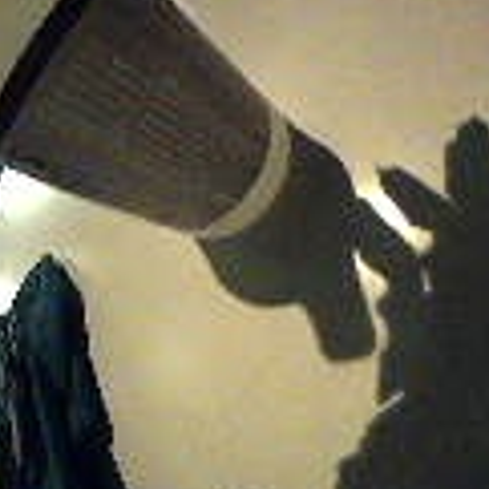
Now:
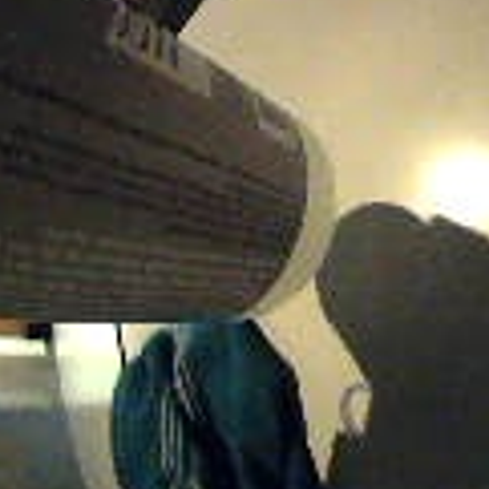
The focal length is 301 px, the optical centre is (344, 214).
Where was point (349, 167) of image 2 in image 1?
hidden
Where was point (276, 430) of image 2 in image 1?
[61, 346]
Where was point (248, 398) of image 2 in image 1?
[42, 313]
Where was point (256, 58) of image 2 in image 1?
hidden
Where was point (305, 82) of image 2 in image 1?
hidden
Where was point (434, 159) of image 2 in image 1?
hidden
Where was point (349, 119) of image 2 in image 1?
hidden
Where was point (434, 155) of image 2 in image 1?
hidden
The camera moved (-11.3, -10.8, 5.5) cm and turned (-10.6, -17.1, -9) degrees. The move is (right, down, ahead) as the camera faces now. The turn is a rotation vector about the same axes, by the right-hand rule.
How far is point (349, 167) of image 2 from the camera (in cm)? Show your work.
Same point in image 1: hidden, so can't triangulate
Depth ≈ 19.4 cm
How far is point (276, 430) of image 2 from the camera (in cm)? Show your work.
Same point in image 1: (61, 346)
Lens distortion: too large to triangulate
Depth ≈ 15.7 cm
